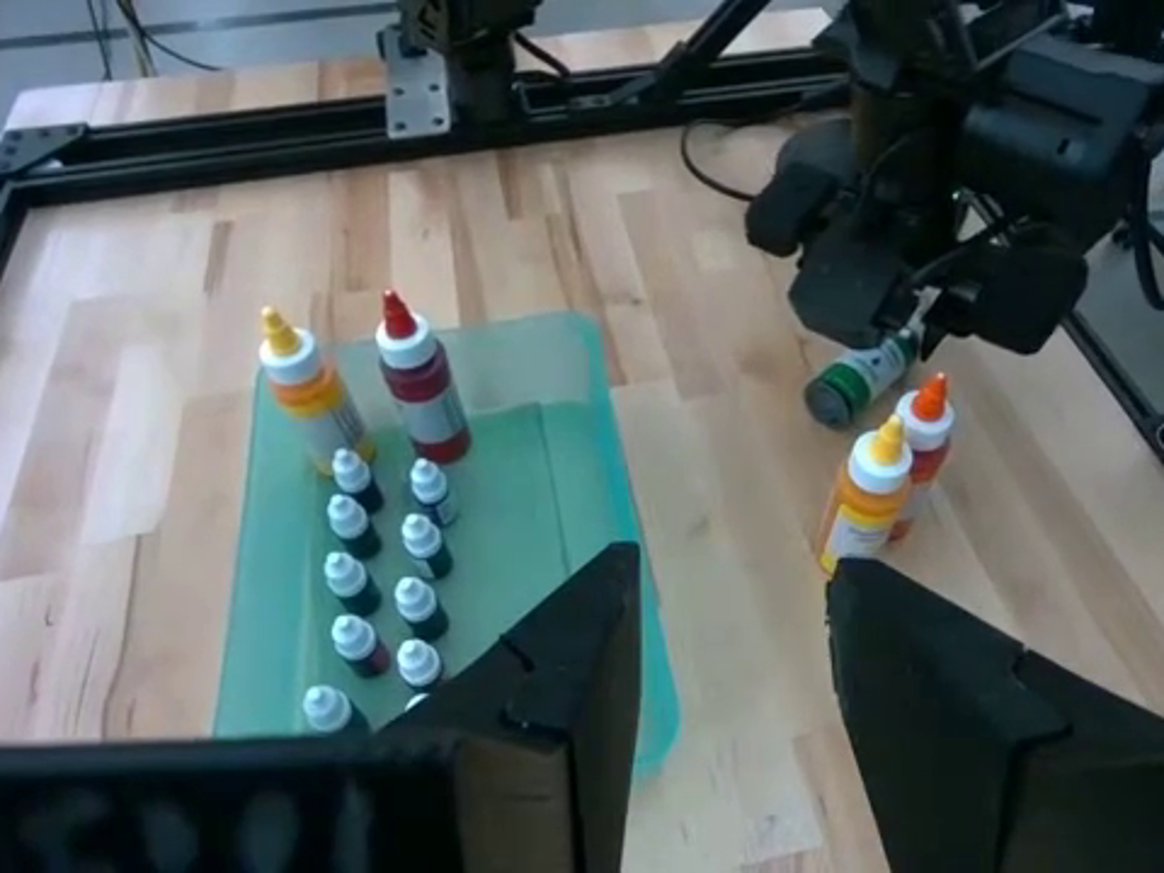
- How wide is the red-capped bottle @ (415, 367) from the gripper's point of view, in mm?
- 33 mm
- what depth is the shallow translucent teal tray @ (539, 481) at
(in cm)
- 46.2 cm
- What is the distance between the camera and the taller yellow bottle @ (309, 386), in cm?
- 40.2 cm
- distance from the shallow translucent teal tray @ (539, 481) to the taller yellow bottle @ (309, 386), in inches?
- 5.3 in
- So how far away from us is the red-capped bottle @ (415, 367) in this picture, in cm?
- 40.6 cm
